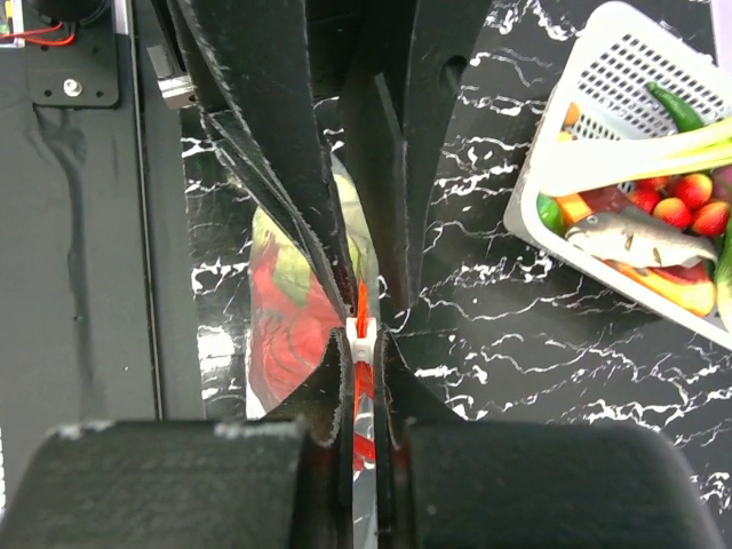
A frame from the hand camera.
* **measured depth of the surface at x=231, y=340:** 0.425 metres
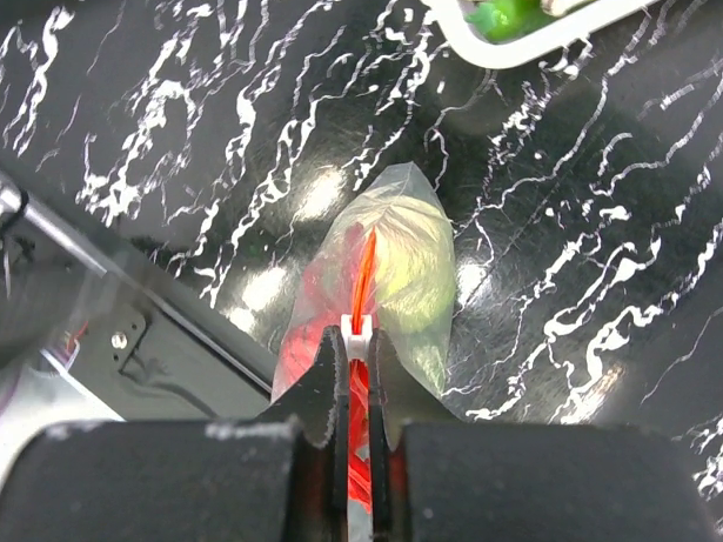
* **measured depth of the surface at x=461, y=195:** 0.406 metres
